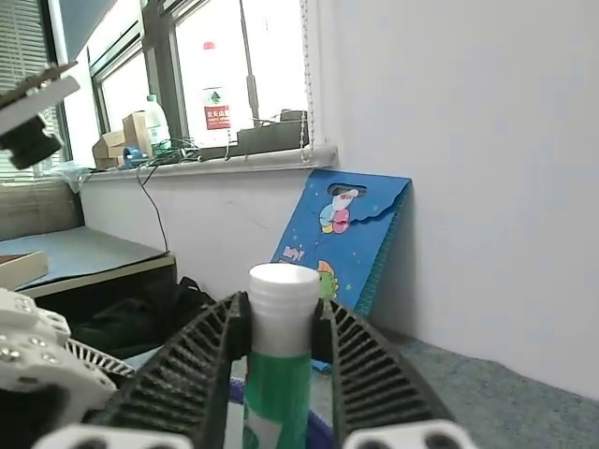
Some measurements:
**is the glue stick seen at (279,383) closer than 20 centimetres to the camera**
Yes

**So how much further back is the spot at (230,53) than the spot at (383,333), then? A rough figure will do. Don't use digits.**
Forty-nine centimetres

**Work out how far the spot at (536,413) is from the camera's viewpoint. A rough figure will do. Don't use digits.**
Forty centimetres

**What depth does the camera see the spot at (406,238) at? A rough figure will do. Don't use digits.**
Fifty-six centimetres

**Is the spot at (369,284) in excess of 30 centimetres from the lens?**
Yes

**Is the spot at (542,72) or the spot at (331,237) the nearer one?**
The spot at (542,72)

**How far is the spot at (369,284) away from the glue stick seen at (279,383)? A rough figure will do. Don't use digits.**
Forty-one centimetres

